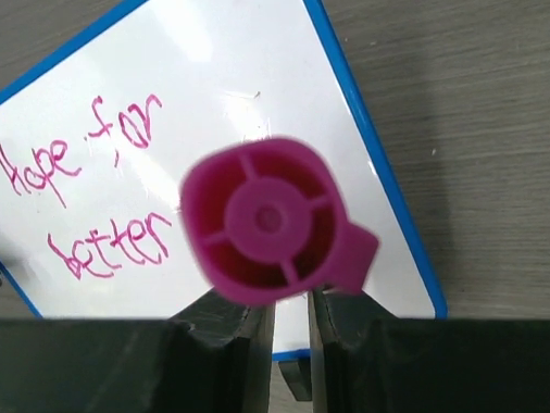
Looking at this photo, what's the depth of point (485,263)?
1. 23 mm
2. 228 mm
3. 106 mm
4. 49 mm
2. 228 mm
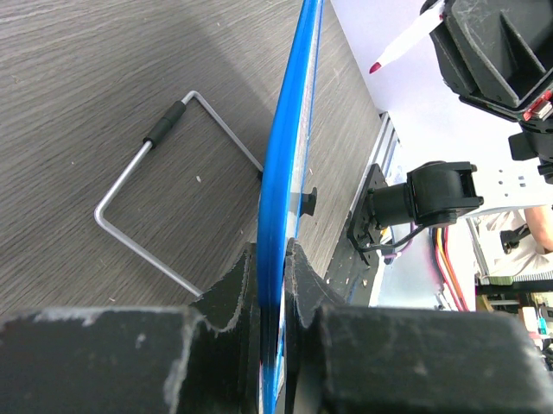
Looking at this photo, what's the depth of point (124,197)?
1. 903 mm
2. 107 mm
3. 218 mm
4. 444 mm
3. 218 mm
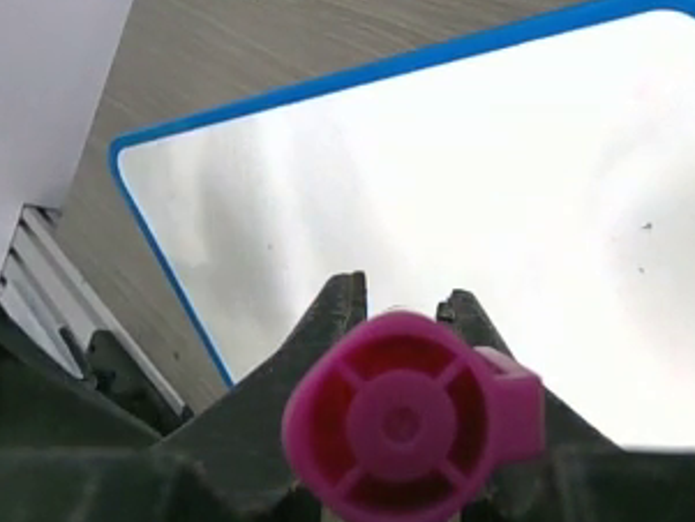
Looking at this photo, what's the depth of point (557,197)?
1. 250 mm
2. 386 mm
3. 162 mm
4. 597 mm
1. 250 mm
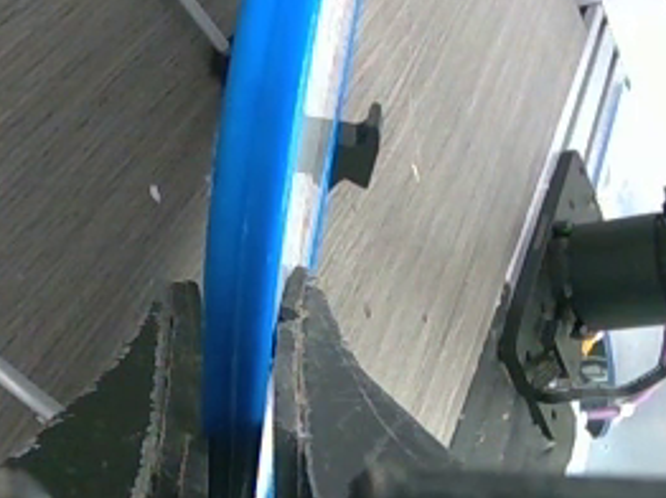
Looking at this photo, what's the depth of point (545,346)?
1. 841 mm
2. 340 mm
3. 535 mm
3. 535 mm
